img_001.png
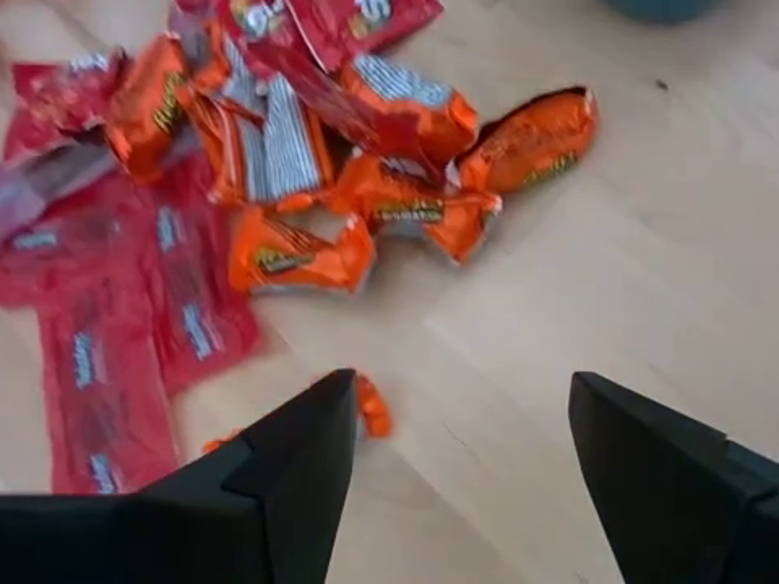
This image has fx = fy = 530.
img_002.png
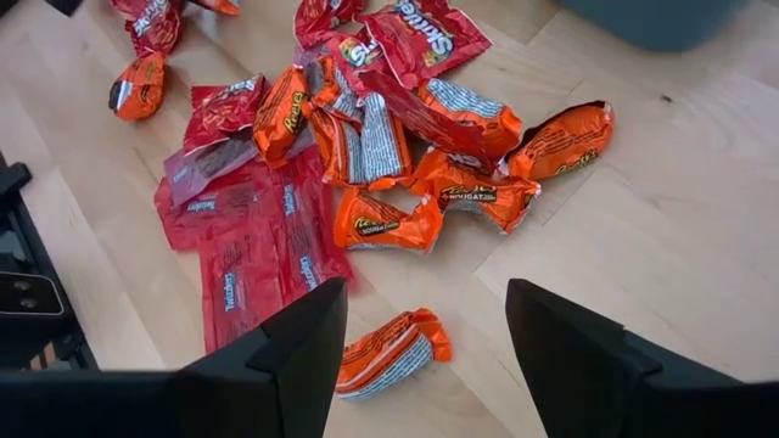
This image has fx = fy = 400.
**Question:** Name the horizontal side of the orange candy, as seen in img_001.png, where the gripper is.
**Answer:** left

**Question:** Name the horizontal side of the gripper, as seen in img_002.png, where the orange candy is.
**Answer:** left

